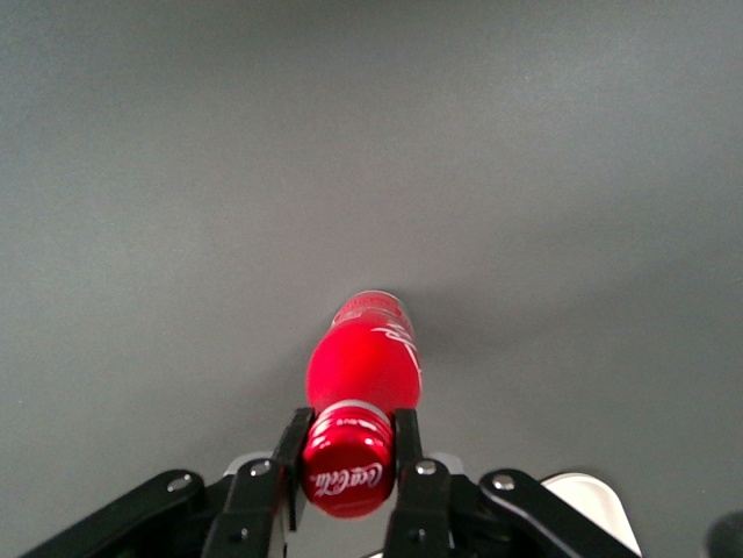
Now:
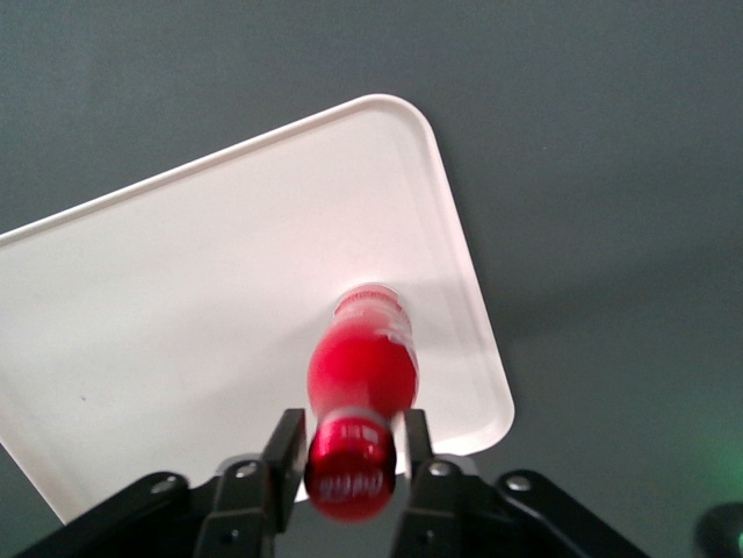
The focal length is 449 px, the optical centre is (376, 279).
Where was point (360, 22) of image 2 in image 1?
[552, 419]
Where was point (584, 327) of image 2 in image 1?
out of view
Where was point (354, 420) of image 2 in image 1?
moved
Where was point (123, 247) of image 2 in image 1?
out of view
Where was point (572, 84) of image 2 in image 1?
[721, 443]
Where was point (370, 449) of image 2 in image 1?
moved
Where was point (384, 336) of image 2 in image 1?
moved
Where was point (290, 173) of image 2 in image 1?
hidden
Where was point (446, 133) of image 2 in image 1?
[624, 490]
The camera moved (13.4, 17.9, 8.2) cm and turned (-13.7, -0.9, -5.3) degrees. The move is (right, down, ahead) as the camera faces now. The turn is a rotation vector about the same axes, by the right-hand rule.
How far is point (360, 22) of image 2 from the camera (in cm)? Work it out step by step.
Same point in image 1: (552, 419)
Lens distortion: small
With the camera's turn undone = (552, 419) rotated by (13.7, 0.9, 5.3) degrees = (543, 323)
Shift in y = 323 - 22 = 301 px
Pixels from centre = 323 - 279 = 44 px
Depth = (focal length * move down - pixels from centre * move ahead) / shift = (449 * 17.9 - 44 * 8.2) / 301 = (8037.1 - 360.8) / 301 = 7676.3 / 301 = 25.5 cm
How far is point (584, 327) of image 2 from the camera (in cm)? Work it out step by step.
Same point in image 1: out of view, so can't triangulate
Depth by eye ≈ 30.8 cm
